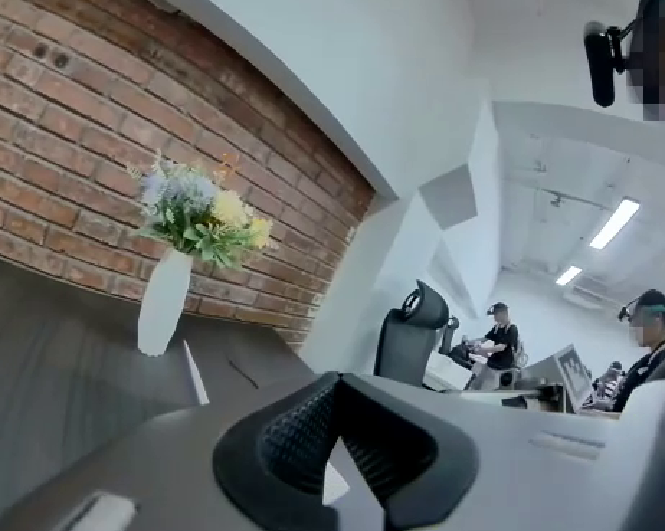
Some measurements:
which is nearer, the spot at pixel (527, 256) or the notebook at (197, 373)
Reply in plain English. The notebook at (197, 373) is the nearer one.
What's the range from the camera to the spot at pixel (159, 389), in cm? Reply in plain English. Somewhere near 26.9 cm.
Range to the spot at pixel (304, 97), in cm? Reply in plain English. I'd say 48.2 cm.
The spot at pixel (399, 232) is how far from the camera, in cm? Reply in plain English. I'd say 80.6 cm.
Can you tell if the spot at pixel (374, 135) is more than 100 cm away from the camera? Nope
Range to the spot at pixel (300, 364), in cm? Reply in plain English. I'd say 59.1 cm.
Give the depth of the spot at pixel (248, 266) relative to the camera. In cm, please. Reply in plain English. 64.3 cm or so.
